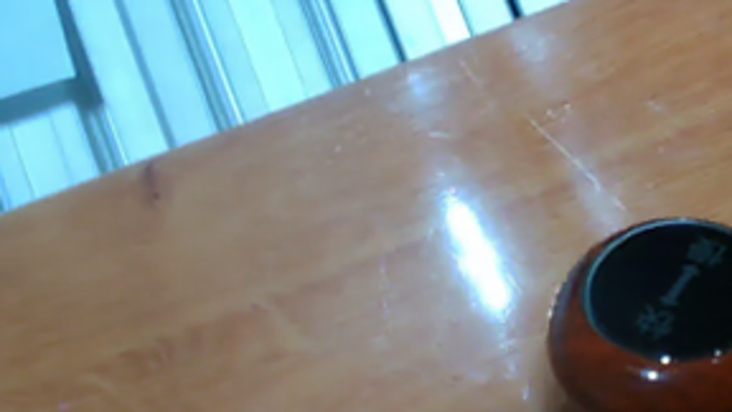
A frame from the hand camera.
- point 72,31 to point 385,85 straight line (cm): 12
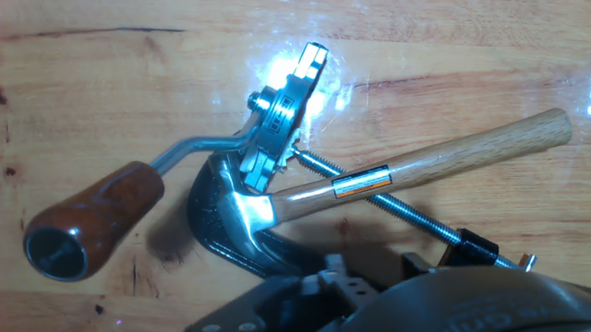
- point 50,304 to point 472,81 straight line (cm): 49
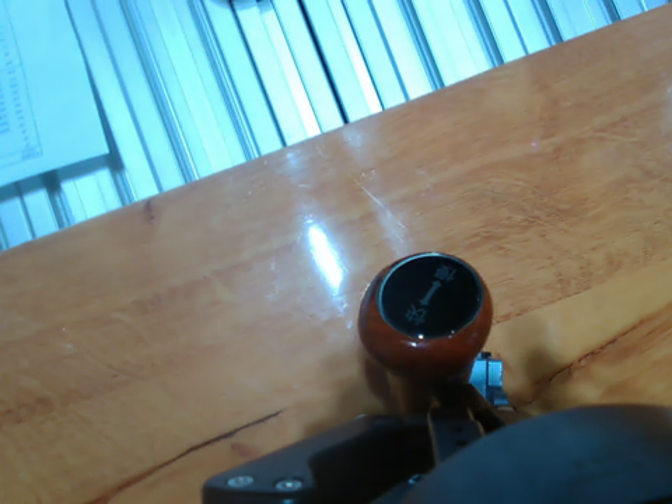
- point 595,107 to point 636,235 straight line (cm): 9
